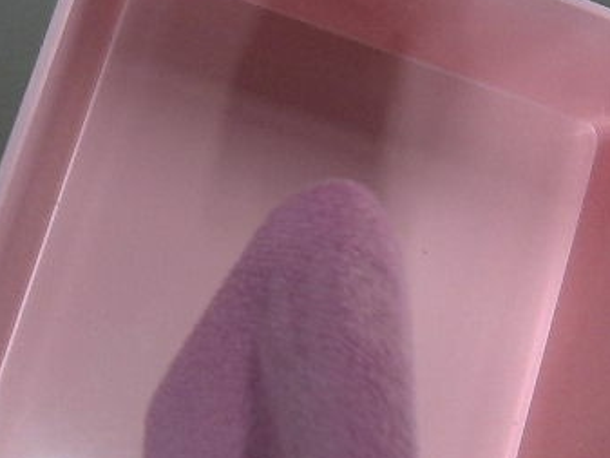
Query: Which is closer to the camera if you compare the spot at pixel <205, 13> and the spot at pixel <4, 167>?
Result: The spot at pixel <4, 167>, it seems.
Query: Which is closer to the camera if you compare the spot at pixel <299, 257> and the spot at pixel <85, 301>?
Result: The spot at pixel <299, 257>, it seems.
Query: Between the spot at pixel <85, 301> and the spot at pixel <205, 13>, how far is it?
Result: They're about 128 millimeters apart.
Query: distance camera the spot at pixel <332, 47>
Result: I'd say 359 millimeters.
Query: Camera-to-spot at pixel <504, 129> range?
Result: The camera is 376 millimeters from the spot at pixel <504, 129>.
Query: What is the depth value of the spot at pixel <281, 129>?
Result: Approximately 355 millimeters.
